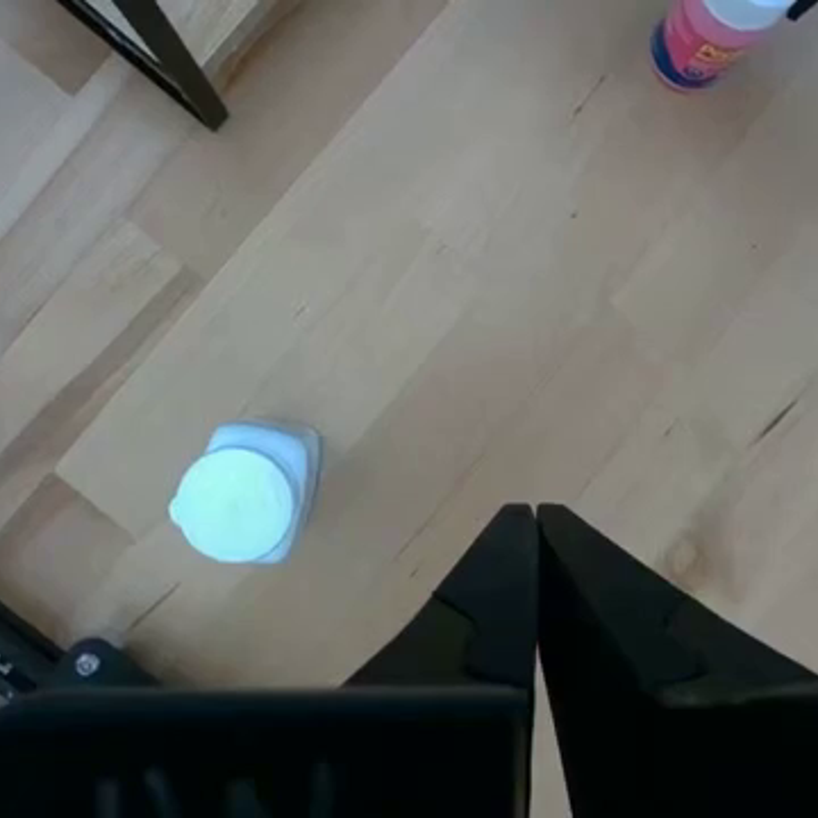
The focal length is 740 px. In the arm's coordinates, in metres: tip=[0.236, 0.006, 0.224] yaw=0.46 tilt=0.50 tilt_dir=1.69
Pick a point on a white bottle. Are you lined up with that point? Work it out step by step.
White bottle: at (246, 496)
Spot straight below the gripper: (396, 517)
Offset right in the picture: about -0.057 m
Offset up in the picture: about 0.008 m
Picture right, in the arm's axes = (cos(yaw), sin(yaw)) = (cos(0.46), sin(0.46)) = (0.896, 0.444)
Picture up, in the arm's axes = (-sin(yaw), cos(yaw)) = (-0.444, 0.896)
Move = offset right * picture right + offset up * picture up = -0.057 * (0.896, 0.444) + 0.008 * (-0.444, 0.896) = (-0.055, -0.018) m
Goal = tip + move = (0.236, 0.006) + (-0.055, -0.018) = (0.181, -0.012) m
Length of the move = sqrt((-0.055)^2 + (-0.018)^2) = 0.058 m
Lined up (within 0.02 m)? 0.058 >= 0.02, so no
